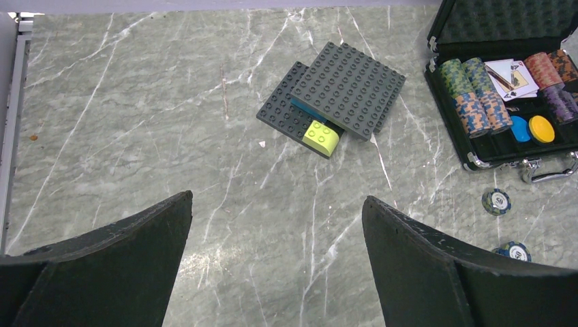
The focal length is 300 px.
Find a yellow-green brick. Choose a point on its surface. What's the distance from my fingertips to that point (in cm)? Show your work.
Where the fingertips would meet: at (276, 199), depth ~ 14.9 cm
Yellow-green brick: at (322, 137), depth ~ 42.6 cm
Forward = object depth - fingertip depth = 42.6 - 14.9 = 27.7 cm
Right of the fingertips ~ 5.5 cm
Down from the fingertips ~ -5.7 cm
Total distance = sqrt(forward**2 + right**2 + down**2) = sqrt(27.7**2 + 5.5**2 + (-5.7)**2) = 28.8 cm
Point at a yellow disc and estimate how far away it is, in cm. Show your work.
Location: (540, 126)
Opposite edges: (535, 116), (548, 142)
Size in the image = sqrt((548 - 535)**2 + (142 - 116)**2) = 29 px
Physical size ~ 4.8 cm
Depth = focal length * physical size / size in the image = 300 * 4.8 / 29 = 49.7 cm
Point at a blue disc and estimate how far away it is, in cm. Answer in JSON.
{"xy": [521, 124], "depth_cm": 50.7}
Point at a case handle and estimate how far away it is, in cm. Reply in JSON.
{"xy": [530, 163], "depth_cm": 45.9}
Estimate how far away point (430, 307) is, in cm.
7.8
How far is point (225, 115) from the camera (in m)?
0.450
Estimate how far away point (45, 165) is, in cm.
38.6
